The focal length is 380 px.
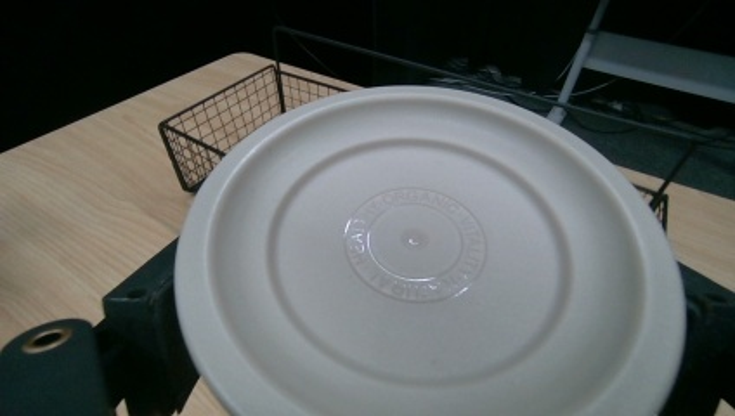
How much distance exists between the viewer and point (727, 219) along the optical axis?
0.358 meters

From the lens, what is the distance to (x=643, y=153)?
1.548 m

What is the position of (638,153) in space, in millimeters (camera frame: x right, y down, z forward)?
(1131, -231, 1546)

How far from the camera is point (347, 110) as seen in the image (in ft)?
0.291

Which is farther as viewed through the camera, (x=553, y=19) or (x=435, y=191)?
(x=553, y=19)

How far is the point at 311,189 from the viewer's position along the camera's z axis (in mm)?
83

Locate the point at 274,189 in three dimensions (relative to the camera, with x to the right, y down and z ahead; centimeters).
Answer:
(-1.9, -0.4, 8.0)

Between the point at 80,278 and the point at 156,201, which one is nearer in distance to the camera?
the point at 80,278

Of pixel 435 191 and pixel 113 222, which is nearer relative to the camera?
pixel 435 191

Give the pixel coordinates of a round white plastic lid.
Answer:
[432, 252]

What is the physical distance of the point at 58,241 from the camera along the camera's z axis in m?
0.323

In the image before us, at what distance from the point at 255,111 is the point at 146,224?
214 millimetres

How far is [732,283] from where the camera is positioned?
302mm

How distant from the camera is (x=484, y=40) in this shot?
1852 millimetres

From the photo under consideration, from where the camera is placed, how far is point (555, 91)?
1783 millimetres

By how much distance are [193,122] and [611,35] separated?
1615 mm

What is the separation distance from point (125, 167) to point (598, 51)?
5.613 ft

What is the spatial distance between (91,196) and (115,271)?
0.366 ft

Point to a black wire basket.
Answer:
[226, 122]
